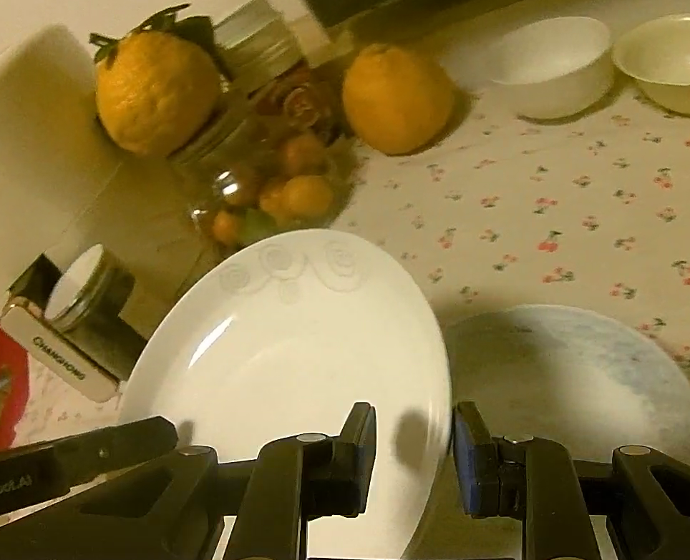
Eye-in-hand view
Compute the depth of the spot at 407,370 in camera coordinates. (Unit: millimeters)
Approximately 164 mm

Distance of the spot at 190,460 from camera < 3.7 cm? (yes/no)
No

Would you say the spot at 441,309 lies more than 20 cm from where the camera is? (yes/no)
Yes

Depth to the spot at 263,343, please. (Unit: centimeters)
Approximately 22.0 cm

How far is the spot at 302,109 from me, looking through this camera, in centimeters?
Approximately 48.6 cm

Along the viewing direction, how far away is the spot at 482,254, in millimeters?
Approximately 337 mm

